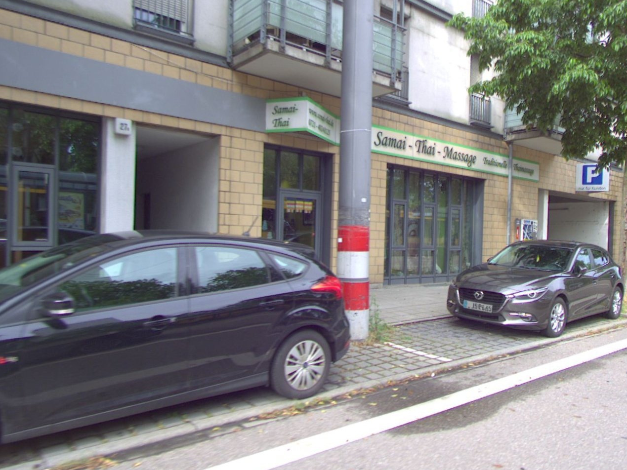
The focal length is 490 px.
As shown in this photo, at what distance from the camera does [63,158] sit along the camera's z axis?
329 inches

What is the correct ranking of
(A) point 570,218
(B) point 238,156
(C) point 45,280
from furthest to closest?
(A) point 570,218
(B) point 238,156
(C) point 45,280

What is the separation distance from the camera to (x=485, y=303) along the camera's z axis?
24.3 feet

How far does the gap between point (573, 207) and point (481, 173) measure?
1014cm

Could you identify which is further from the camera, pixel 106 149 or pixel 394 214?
pixel 394 214

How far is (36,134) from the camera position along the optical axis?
11603mm

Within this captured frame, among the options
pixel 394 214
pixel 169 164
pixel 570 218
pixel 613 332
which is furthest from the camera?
pixel 570 218

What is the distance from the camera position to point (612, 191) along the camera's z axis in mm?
19372

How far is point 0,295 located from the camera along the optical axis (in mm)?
3369

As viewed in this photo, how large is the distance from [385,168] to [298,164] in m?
2.32

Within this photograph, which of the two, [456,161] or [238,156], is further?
[456,161]

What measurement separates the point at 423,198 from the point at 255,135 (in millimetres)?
5998

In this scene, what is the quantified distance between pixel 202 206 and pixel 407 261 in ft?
18.9

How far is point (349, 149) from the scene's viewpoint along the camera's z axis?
35.9ft

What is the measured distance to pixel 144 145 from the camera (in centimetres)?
1089

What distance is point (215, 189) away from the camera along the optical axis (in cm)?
946

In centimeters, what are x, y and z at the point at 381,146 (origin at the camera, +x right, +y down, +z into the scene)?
(162, -201, 1154)

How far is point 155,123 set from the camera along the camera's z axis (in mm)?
8521

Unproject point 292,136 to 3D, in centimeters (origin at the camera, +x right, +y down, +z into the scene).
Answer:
(-41, -194, 1008)

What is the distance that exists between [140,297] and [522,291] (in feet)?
18.4

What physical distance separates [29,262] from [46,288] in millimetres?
1136

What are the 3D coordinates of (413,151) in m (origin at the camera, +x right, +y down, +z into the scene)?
(2.53, -2.01, 12.21)

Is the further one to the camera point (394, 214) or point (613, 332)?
point (394, 214)
